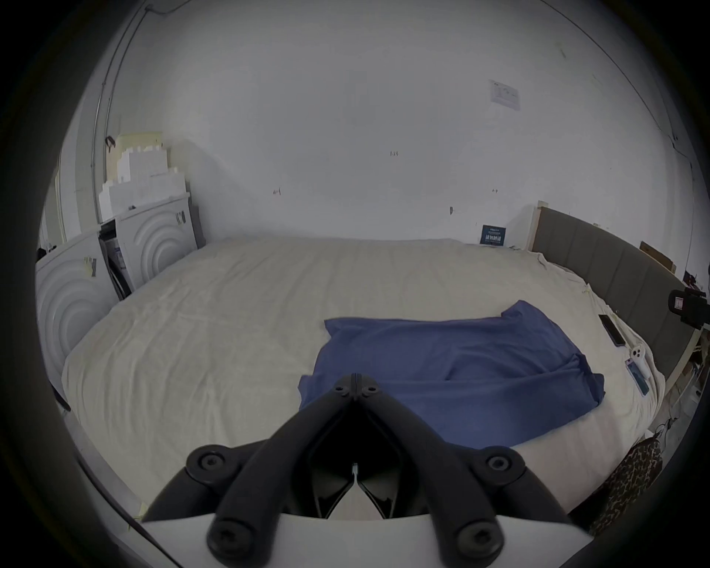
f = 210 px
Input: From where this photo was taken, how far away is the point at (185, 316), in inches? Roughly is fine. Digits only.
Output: 18
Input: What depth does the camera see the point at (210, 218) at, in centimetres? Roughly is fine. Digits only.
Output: 114
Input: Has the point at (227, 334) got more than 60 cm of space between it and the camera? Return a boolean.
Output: False
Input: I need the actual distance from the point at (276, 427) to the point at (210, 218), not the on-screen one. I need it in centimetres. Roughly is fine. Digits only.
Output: 140
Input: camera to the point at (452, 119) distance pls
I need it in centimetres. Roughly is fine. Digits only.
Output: 80
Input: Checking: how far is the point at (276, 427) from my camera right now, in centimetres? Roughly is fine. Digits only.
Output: 25
